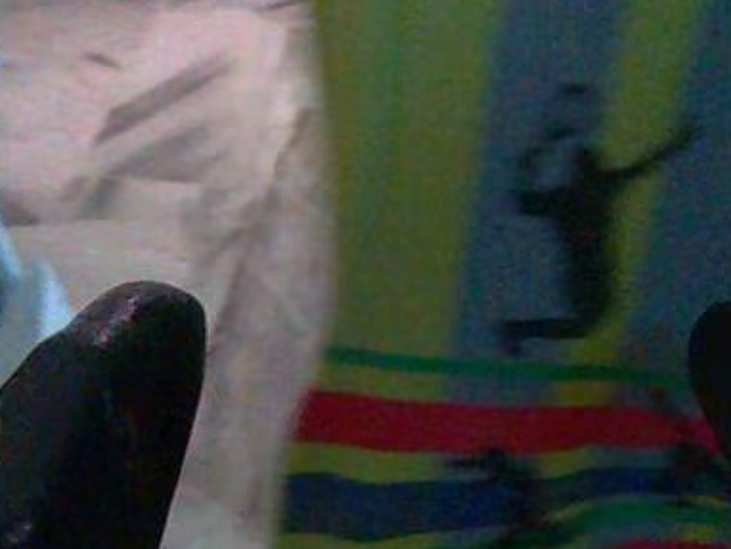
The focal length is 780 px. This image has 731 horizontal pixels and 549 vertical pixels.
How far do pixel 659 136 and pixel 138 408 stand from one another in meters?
0.083

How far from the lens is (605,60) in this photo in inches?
4.43

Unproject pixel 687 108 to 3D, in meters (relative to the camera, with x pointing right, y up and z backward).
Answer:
(0.047, 0.024, -0.111)

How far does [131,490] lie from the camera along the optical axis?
0.077 m

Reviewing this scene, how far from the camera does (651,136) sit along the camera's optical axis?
0.115 metres

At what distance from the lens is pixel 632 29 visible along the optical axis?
110 mm

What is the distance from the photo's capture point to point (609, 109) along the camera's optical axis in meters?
0.115

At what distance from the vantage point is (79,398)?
0.070 m

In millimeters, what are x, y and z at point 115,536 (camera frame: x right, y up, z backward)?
(-23, -24, -73)

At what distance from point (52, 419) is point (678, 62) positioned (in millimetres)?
93

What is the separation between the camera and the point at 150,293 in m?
0.092

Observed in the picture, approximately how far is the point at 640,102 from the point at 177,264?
1050 millimetres

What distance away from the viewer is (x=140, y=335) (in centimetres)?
8.4

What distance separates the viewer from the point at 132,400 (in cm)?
7.8

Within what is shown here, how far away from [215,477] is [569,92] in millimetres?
872

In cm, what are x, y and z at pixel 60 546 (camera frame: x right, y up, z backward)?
(-2.5, -2.2, -6.4)
